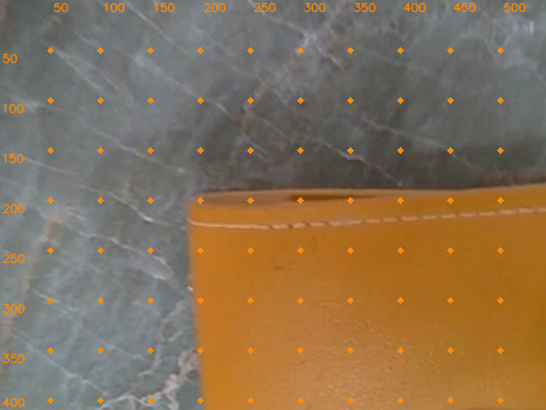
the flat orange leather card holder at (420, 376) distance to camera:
11 cm
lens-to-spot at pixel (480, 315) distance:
10 cm
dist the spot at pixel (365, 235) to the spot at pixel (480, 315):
2 cm
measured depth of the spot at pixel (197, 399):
14 cm
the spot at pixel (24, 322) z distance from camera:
14 cm
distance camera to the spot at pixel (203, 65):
12 cm
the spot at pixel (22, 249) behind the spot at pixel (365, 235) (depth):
3 cm
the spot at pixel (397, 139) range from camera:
12 cm
